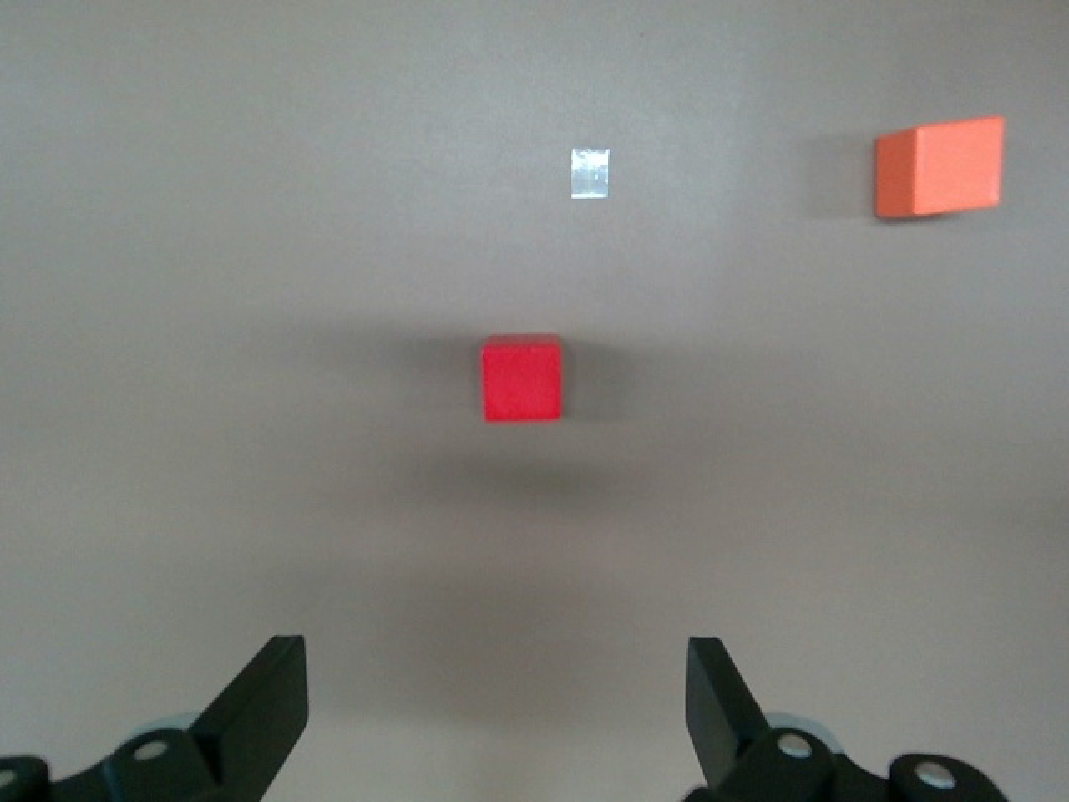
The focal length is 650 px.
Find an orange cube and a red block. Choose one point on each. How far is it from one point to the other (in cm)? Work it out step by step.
Orange cube: pixel (937, 167), depth ≈ 37.2 cm
Red block: pixel (521, 363), depth ≈ 39.8 cm
Gap across the image ≈ 26.6 cm
Depth gap = 39.8 - 37.2 = 2.6 cm
Straight-line distance = √(gap across the image² + depth gap²) = √(26.6² + 2.6²) = 26.7 cm
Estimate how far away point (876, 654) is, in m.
0.510
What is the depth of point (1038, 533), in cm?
48.3
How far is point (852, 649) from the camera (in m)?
0.509
